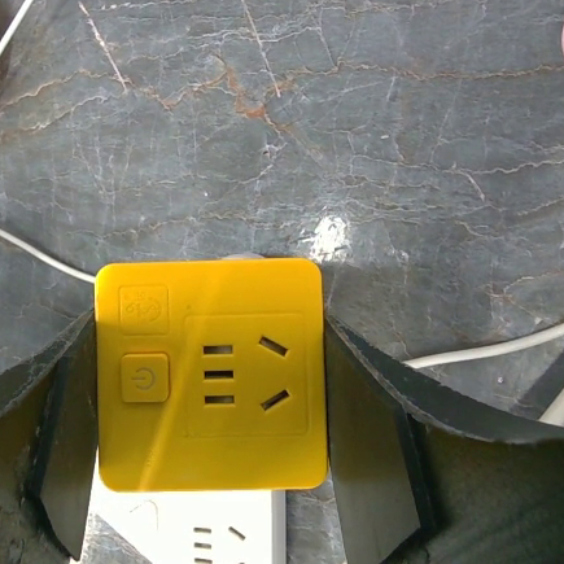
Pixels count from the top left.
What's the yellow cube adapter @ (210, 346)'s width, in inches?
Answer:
Something like 2.2 inches.
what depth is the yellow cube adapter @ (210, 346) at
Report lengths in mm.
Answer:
About 128 millimetres.
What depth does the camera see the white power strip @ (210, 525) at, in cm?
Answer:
The depth is 20.6 centimetres.
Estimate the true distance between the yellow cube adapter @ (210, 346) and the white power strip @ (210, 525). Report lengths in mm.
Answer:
They're about 117 millimetres apart.
